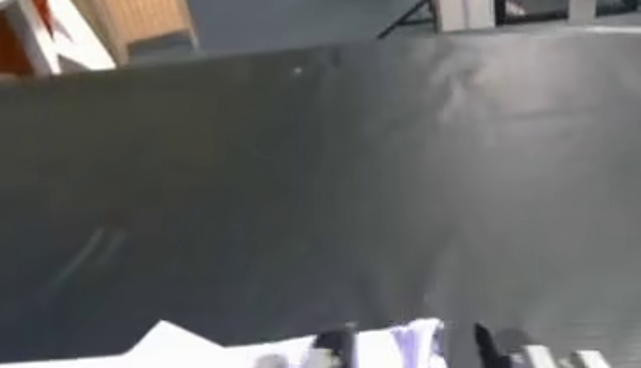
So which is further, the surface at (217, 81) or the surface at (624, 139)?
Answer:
the surface at (217, 81)
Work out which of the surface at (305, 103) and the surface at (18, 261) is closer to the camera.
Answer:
the surface at (18, 261)
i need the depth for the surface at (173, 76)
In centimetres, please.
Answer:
about 54.6 cm
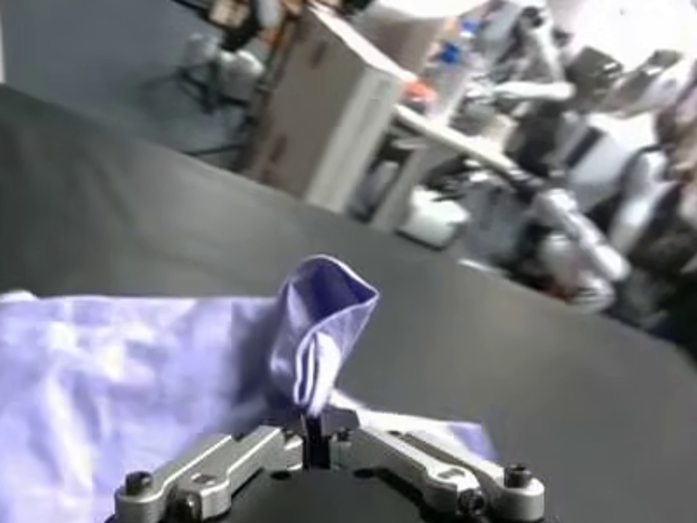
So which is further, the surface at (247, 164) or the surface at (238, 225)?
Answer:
the surface at (247, 164)
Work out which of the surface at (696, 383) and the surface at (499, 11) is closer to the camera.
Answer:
the surface at (696, 383)
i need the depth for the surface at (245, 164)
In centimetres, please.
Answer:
about 206.5 cm
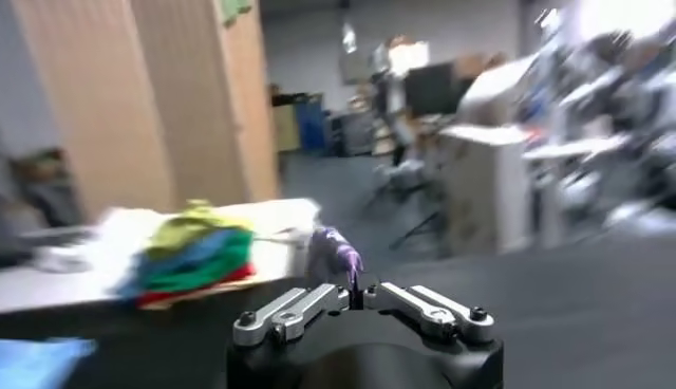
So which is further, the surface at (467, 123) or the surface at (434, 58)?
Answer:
the surface at (434, 58)
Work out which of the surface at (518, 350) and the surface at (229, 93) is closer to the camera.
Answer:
the surface at (518, 350)
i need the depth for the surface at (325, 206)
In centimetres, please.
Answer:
about 367.3 cm
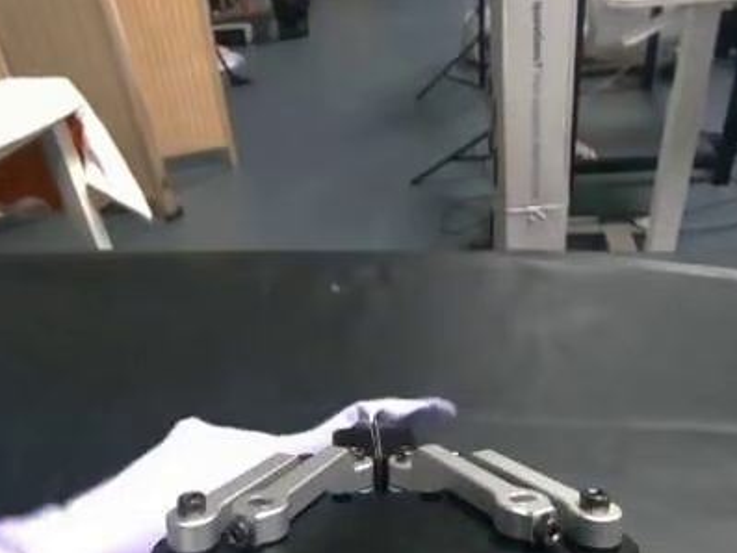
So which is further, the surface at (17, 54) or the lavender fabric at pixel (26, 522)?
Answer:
the surface at (17, 54)
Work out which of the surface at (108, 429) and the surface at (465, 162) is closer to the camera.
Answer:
the surface at (108, 429)
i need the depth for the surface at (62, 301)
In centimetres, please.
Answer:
about 44.1 cm
